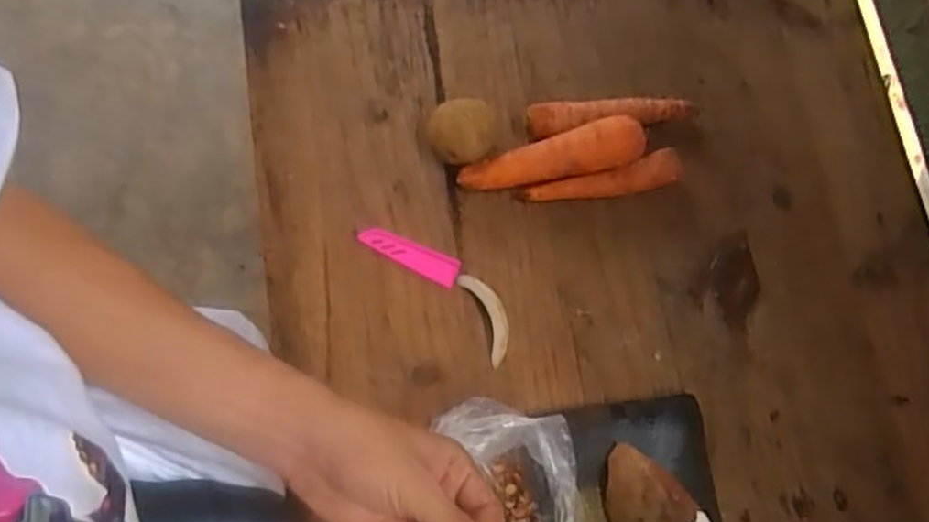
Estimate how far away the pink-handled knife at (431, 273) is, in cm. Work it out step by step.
Opposite edges: (364, 229), (504, 358)
Real size across the view ≈ 16.1 cm
Apparent size = sqrt((504 - 364)^2 + (358 - 229)^2) = 190 px
Focal length ≈ 730 px
Distance from the camera = focal length * real size / apparent size = 730 * 16.1 / 190 = 61.9 cm
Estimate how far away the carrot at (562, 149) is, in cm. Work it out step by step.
Opposite edges: (459, 187), (645, 132)
Real size across the view ≈ 16.8 cm
Apparent size = sqrt((645 - 459)^2 + (187 - 132)^2) = 194 px
Distance from the camera = focal length * real size / apparent size = 730 * 16.8 / 194 = 63.2 cm
